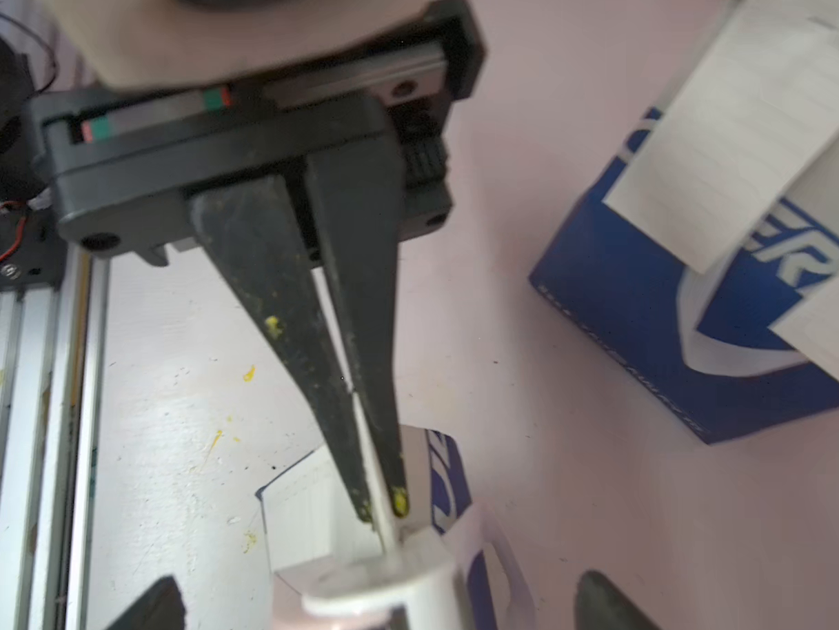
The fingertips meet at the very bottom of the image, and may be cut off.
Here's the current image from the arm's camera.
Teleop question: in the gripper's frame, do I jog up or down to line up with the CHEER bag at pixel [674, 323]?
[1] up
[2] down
[2]

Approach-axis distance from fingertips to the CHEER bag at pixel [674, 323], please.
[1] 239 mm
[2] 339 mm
[1]

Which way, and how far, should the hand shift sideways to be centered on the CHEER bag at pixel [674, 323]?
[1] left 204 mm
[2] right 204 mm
[2]

